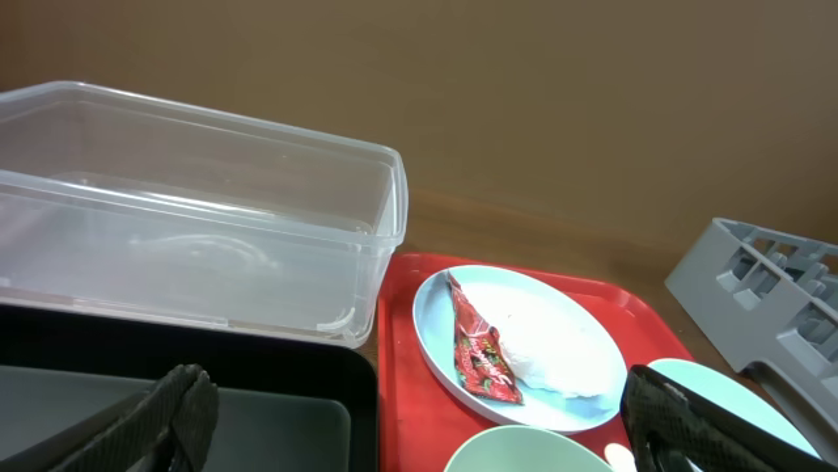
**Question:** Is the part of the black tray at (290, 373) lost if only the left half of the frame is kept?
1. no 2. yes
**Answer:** 1

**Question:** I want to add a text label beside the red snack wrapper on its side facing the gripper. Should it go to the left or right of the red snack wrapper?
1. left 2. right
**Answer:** 1

